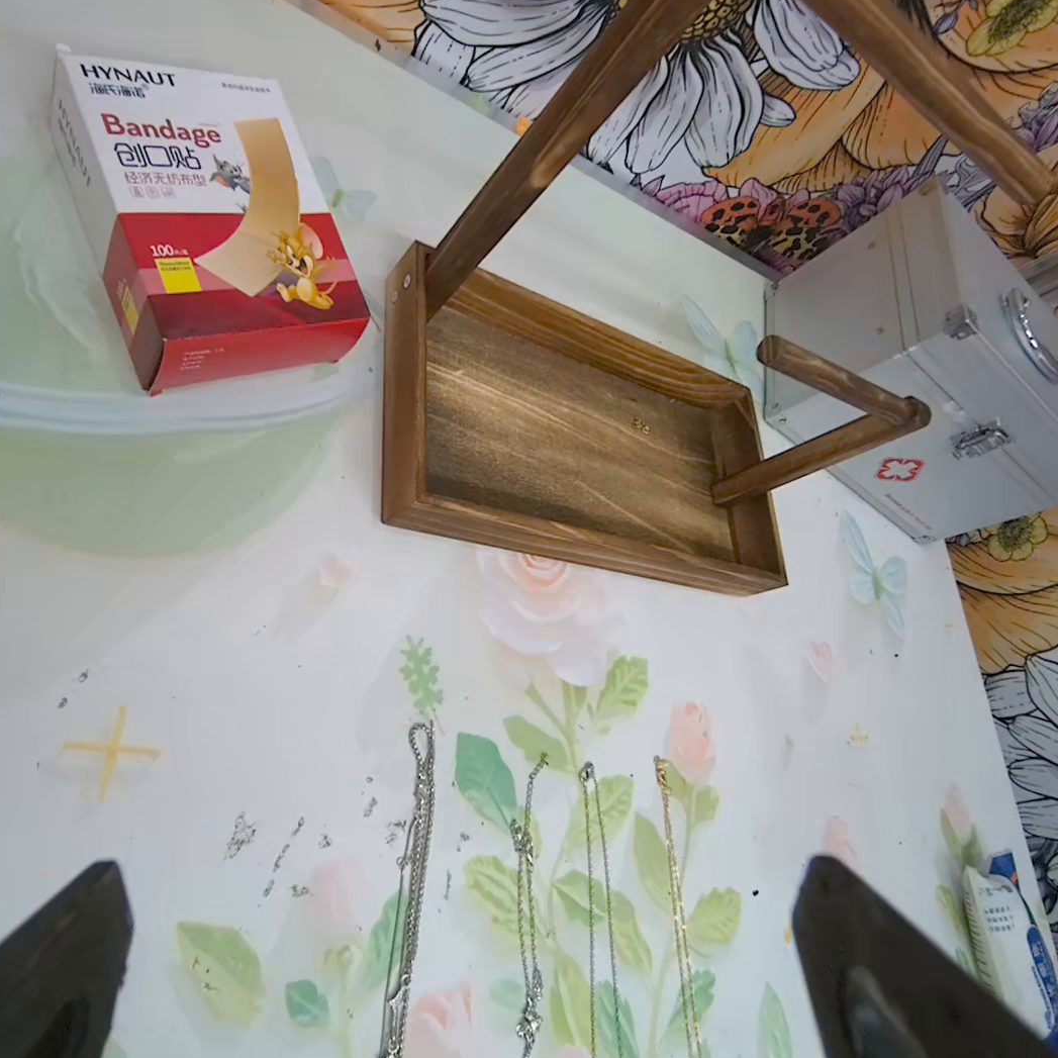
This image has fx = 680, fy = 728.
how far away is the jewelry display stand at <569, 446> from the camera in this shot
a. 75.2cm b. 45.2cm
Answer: b
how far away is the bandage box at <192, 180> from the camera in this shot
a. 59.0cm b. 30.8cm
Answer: b
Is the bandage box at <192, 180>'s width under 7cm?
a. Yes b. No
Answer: b
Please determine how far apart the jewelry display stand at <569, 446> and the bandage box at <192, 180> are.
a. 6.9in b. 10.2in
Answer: b
